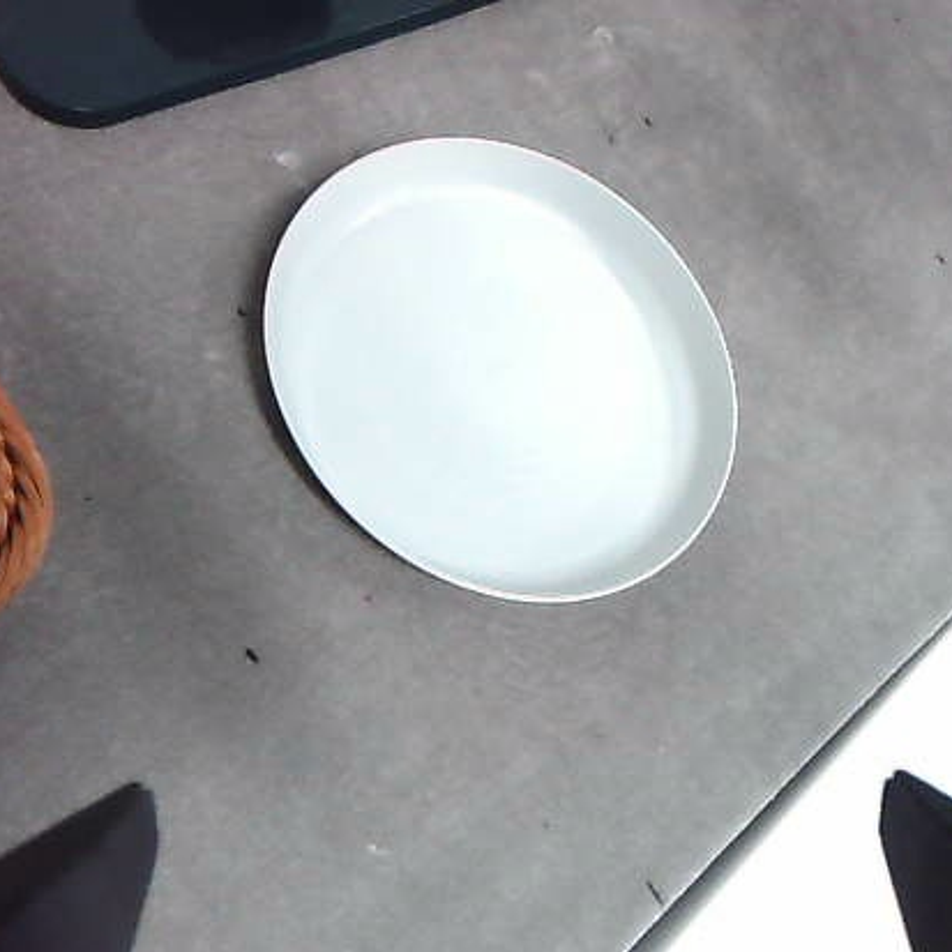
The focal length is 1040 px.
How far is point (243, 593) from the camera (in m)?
0.34
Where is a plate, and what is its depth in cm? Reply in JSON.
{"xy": [499, 365], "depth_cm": 40.0}
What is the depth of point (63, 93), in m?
0.36
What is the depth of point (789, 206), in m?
0.49
